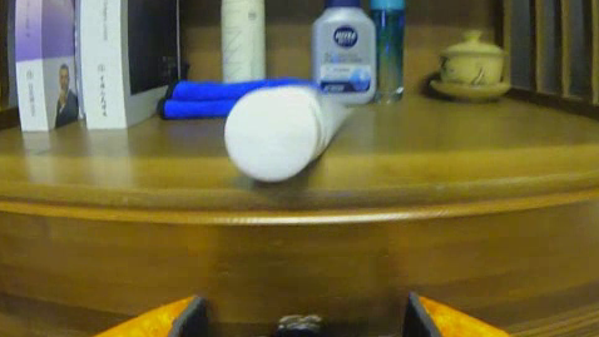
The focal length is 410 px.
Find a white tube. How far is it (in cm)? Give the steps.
Location: (282, 133)
Endpoints: (234, 103), (319, 156)
Apparent size = sqrt((319 - 234)^2 + (156 - 103)^2) = 100 px
Real size: about 3.9 cm
Distance from the camera = focal length * real size / apparent size = 410 * 3.9 / 100 = 16.0 cm
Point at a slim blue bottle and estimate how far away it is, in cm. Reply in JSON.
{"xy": [389, 36], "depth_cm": 40.5}
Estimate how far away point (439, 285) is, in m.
0.159
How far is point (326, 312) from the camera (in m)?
0.158
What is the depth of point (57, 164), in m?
0.185
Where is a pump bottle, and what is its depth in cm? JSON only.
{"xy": [241, 11], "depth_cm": 37.3}
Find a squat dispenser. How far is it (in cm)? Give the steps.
Location: (343, 57)
Endpoints: (312, 42), (376, 42)
Apparent size = 376 - 312 = 64 px
Real size: about 6.1 cm
Distance from the camera = focal length * real size / apparent size = 410 * 6.1 / 64 = 39.1 cm
